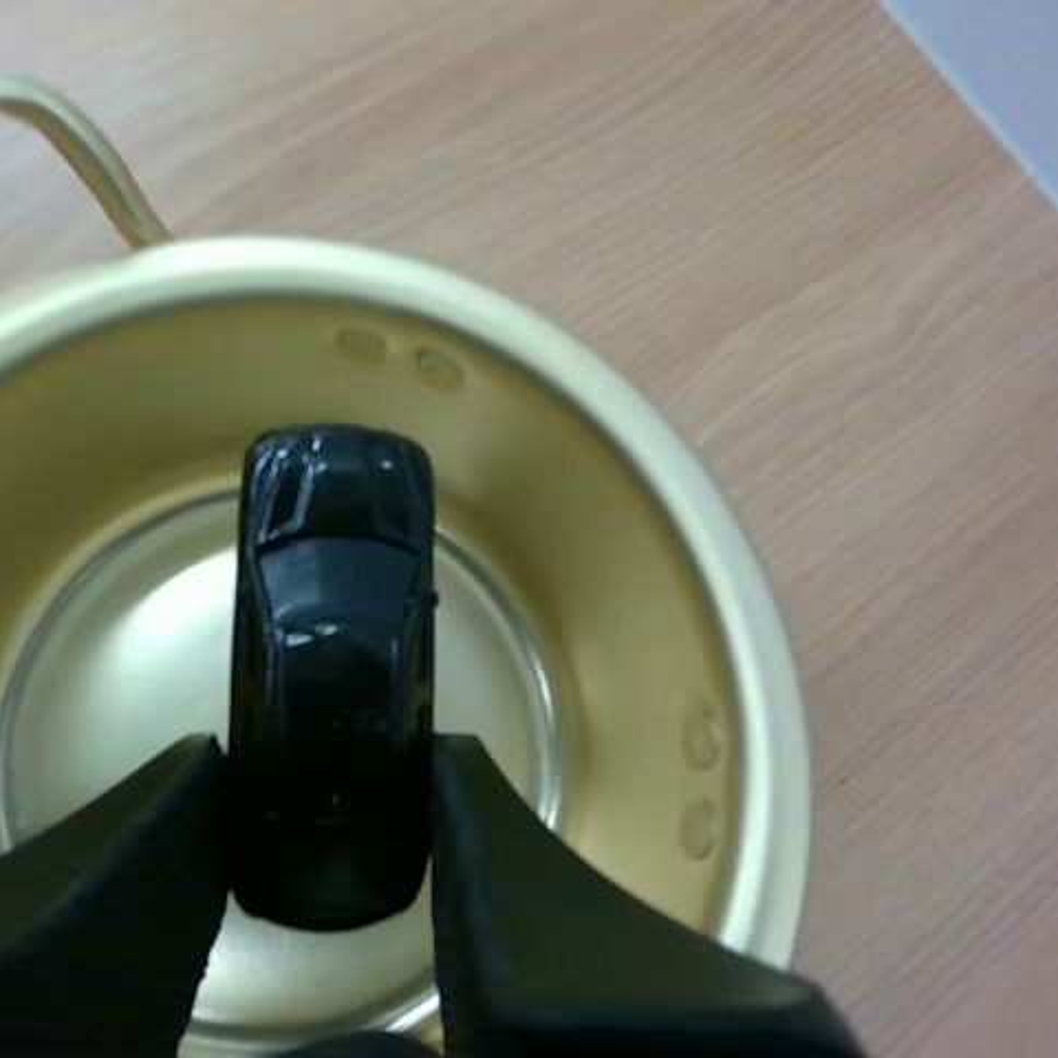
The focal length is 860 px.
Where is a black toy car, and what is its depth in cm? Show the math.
Location: (333, 629)
Endpoints: (323, 929), (340, 427)
Size in pixels = sqrt((340 - 323)^2 + (929 - 427)^2) = 502 px
Physical size: about 6.7 cm
Distance from the camera = focal length * physical size / size in pixels = 860 * 6.7 / 502 = 11.5 cm
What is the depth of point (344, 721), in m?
0.109
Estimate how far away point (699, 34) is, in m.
0.271
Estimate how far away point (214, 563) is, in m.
0.197
